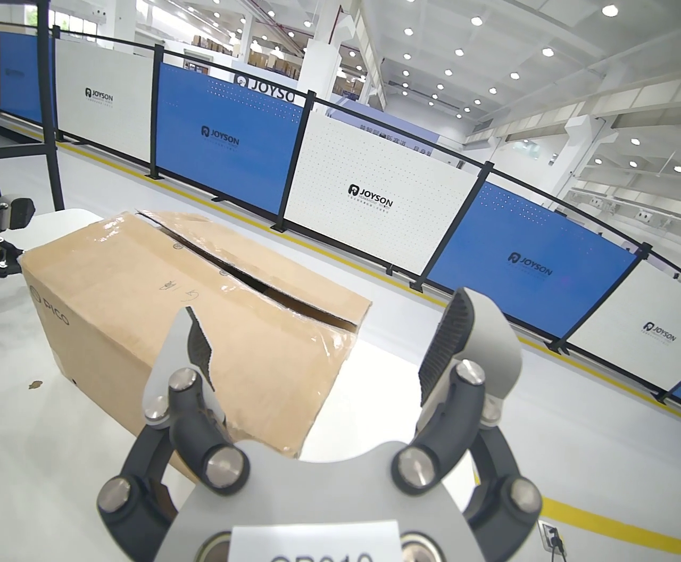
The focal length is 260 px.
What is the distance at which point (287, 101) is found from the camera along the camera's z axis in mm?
2004

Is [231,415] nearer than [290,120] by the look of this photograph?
Yes

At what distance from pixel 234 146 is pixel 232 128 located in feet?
0.473

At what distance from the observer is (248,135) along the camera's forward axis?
219.5 cm

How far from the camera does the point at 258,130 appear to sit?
215.7cm

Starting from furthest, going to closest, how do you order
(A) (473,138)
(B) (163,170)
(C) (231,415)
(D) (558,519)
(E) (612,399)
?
(A) (473,138) > (B) (163,170) > (E) (612,399) > (D) (558,519) > (C) (231,415)

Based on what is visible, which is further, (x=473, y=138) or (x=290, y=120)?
(x=473, y=138)

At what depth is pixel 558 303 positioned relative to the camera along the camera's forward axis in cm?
220.6

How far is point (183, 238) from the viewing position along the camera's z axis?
0.302m

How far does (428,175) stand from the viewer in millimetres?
2033

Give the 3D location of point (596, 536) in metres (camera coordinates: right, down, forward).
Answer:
(1.130, 1.052, 0.957)

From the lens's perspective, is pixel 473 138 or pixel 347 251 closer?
pixel 347 251

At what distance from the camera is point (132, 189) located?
7.180ft

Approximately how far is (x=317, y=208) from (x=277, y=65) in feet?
22.042

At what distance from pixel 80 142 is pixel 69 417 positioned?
152.93 inches

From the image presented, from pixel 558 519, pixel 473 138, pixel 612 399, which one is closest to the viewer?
pixel 558 519

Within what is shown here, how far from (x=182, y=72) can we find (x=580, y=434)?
3.989m

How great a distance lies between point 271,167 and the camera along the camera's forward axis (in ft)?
7.508

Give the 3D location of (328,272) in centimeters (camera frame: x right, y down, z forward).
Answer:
(-3.8, -10.4, 211.0)

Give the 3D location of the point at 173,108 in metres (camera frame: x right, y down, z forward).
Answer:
(-1.455, -1.640, 2.235)

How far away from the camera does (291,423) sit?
19.2cm

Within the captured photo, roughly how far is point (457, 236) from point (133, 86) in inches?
129.52

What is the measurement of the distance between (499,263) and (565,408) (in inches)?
45.40
